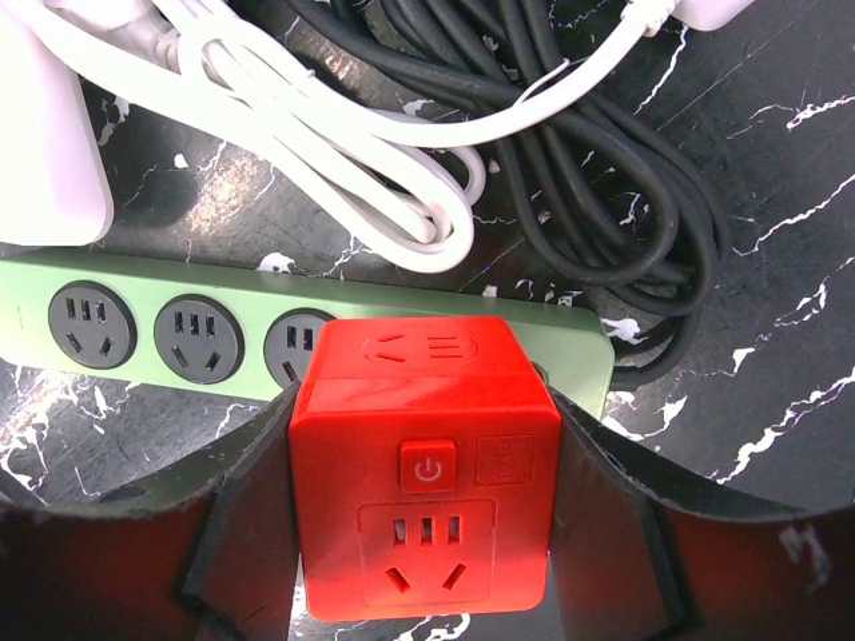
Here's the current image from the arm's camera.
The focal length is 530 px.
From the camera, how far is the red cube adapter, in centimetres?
10.6 cm
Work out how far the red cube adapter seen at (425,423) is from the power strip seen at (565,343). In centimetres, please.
9.3 cm
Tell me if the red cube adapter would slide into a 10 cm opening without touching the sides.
Yes
